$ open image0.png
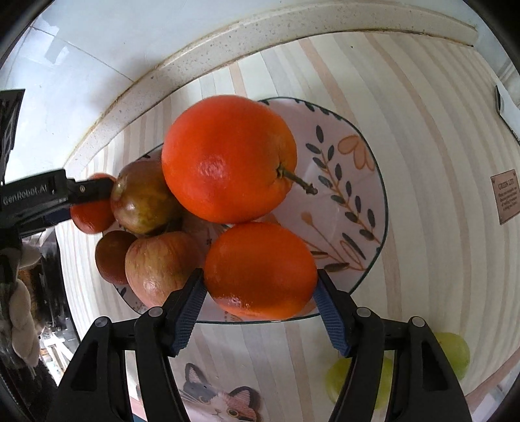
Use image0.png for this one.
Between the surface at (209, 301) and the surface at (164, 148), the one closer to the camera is the surface at (164, 148).
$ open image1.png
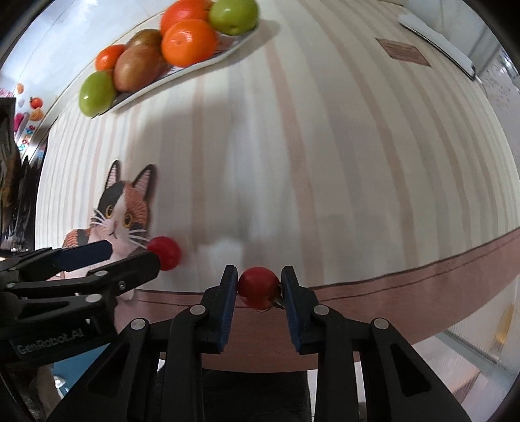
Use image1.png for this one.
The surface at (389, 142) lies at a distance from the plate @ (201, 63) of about 20 cm.
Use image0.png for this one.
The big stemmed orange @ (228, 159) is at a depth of 8 cm.
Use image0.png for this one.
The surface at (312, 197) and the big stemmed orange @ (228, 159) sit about 8 cm from each other.
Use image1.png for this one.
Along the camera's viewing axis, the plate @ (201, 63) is 16 cm out.
